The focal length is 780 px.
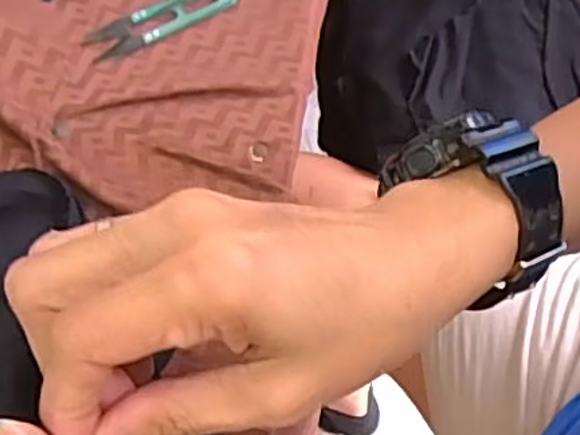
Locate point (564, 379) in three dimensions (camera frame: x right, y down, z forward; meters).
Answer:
(0.184, 0.108, 0.499)

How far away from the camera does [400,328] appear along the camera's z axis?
0.774 feet

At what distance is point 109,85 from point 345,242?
1.052ft

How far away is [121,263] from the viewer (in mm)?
226

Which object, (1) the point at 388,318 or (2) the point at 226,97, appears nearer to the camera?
(1) the point at 388,318

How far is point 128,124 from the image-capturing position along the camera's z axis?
19.81 inches

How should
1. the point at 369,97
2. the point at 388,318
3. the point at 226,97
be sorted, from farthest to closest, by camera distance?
the point at 369,97, the point at 226,97, the point at 388,318

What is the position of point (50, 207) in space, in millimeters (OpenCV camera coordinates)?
(-133, -3, 464)

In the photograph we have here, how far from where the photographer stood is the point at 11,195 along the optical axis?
46.9cm

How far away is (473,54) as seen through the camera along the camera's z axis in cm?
60.6

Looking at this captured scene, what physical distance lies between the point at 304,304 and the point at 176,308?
35 mm

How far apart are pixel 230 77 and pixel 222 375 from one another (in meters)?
0.314

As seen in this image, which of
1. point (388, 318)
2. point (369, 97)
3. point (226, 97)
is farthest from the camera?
point (369, 97)

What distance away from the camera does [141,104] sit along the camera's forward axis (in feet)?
1.670

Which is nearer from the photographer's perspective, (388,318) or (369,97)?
(388,318)

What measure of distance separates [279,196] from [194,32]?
0.428ft

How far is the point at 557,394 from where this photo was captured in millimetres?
497

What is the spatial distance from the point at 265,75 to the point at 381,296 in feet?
1.011

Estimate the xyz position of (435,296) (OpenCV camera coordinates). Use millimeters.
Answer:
(46, 25, 242)

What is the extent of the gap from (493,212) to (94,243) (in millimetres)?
127

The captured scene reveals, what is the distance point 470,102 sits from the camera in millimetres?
600

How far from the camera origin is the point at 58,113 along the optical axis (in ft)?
1.676
